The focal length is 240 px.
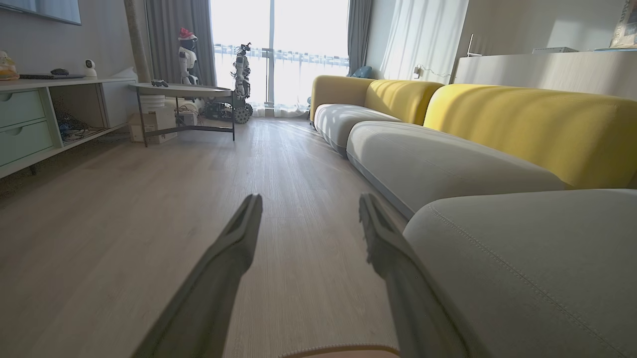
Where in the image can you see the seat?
(522, 268)

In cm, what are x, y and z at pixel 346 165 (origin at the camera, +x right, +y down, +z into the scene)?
(22.5, -4.9, 190.2)

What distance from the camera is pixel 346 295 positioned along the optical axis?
74.3 centimetres

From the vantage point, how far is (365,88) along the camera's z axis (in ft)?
9.789

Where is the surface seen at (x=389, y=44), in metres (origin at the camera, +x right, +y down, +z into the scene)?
(0.937, -1.644, 3.144)

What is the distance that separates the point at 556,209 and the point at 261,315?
786 millimetres

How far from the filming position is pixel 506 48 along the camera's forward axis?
1.836m

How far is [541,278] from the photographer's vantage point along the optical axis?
1.243 ft

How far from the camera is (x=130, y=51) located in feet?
8.261

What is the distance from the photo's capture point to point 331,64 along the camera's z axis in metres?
3.931

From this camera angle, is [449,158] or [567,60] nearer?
[449,158]

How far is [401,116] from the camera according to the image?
7.080 ft

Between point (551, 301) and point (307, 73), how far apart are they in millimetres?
3967

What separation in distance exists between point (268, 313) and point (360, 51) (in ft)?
13.406

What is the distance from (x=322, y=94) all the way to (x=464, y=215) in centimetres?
269.2

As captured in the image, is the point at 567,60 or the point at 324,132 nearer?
the point at 567,60

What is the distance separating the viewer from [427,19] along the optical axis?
241.1cm

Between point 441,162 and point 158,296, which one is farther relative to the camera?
point 441,162
